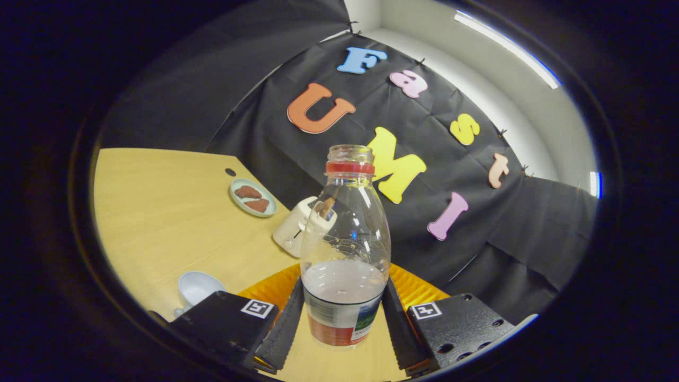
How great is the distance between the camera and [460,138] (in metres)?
0.806

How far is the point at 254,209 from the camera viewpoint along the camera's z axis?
0.537m

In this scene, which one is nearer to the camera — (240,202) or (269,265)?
(269,265)

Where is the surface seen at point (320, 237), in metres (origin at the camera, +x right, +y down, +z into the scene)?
(-0.014, 0.026, 0.095)

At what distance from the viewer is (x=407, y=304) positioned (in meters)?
0.075

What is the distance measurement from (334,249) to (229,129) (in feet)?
3.438

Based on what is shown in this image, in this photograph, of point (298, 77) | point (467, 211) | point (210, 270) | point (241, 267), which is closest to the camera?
point (210, 270)

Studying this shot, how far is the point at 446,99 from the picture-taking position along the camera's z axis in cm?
77.7

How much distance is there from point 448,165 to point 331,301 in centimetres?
97.1

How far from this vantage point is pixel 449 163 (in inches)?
32.19

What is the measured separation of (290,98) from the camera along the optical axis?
2.477 feet

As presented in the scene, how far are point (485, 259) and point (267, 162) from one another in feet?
4.668

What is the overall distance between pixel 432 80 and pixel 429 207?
929 millimetres

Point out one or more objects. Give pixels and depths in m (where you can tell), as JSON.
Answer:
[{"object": "orange coaster", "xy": [411, 289], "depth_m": 0.090}, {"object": "plate", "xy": [253, 197], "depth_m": 0.580}, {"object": "cup", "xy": [195, 289]}, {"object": "bottle", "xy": [345, 249], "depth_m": 0.091}, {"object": "table", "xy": [159, 212]}, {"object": "toaster", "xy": [297, 228], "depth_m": 0.481}]

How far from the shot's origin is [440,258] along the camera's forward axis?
2.854 ft

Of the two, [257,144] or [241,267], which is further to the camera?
[257,144]

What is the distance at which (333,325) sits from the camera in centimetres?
9.0

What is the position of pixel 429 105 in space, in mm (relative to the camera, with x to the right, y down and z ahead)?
(493, -610, 781)
